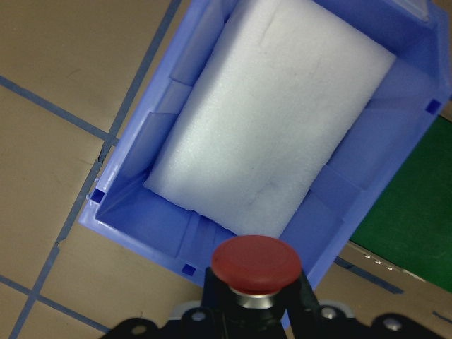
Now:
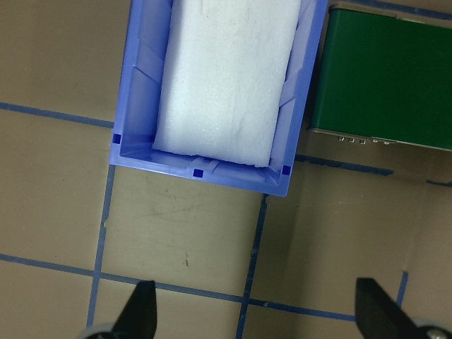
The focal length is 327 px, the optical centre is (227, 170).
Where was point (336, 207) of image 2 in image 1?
hidden
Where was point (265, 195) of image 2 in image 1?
hidden
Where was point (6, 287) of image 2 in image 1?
out of view
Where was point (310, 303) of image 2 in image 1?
out of view
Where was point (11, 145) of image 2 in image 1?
out of view
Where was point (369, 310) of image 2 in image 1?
on the gripper
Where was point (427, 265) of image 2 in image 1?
out of view
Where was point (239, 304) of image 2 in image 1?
out of view
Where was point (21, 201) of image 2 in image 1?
out of view
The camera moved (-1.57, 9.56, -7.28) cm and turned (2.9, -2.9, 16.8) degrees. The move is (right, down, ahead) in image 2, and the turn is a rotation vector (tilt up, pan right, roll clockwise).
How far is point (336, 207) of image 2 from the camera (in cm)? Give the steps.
In image 1: hidden, so can't triangulate
Depth ~ 50.4 cm
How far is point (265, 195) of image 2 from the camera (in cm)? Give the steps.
In image 1: hidden, so can't triangulate
Depth ~ 50.3 cm
